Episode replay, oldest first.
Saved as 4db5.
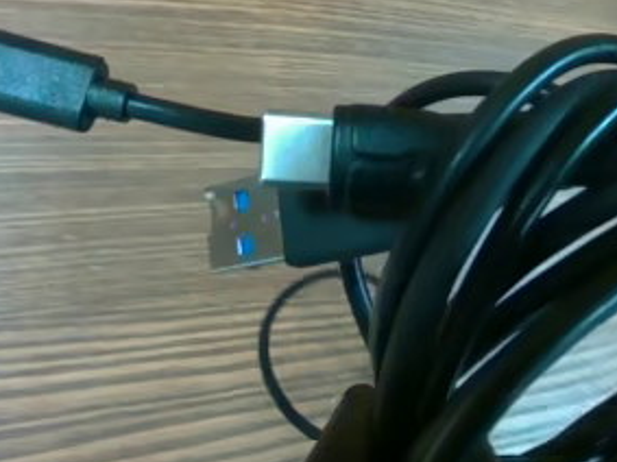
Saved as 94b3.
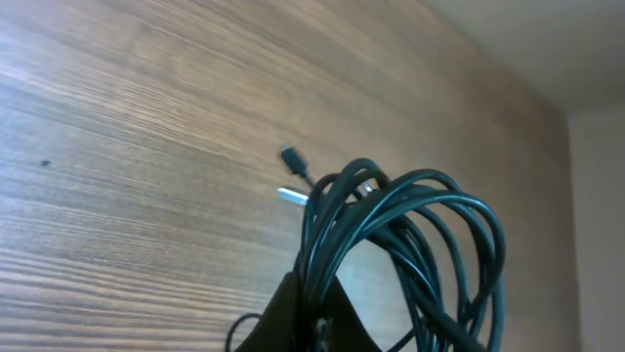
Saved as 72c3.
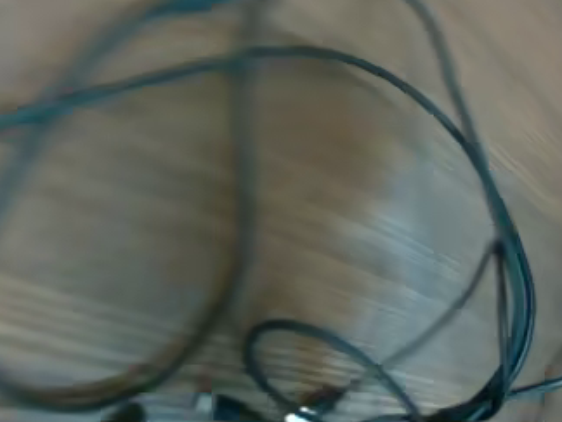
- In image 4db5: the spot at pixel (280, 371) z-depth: 30.9 centimetres
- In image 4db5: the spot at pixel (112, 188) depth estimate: 28.5 centimetres
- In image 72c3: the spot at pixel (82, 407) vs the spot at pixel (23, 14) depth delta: 4.0 centimetres
